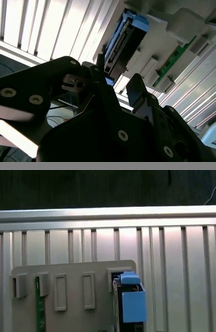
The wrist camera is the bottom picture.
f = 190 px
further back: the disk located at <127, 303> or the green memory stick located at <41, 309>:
the green memory stick
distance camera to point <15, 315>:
0.309 m
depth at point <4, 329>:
0.314 m
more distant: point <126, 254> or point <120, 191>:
point <120, 191>
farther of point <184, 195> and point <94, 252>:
point <184, 195>
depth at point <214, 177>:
1.176 m
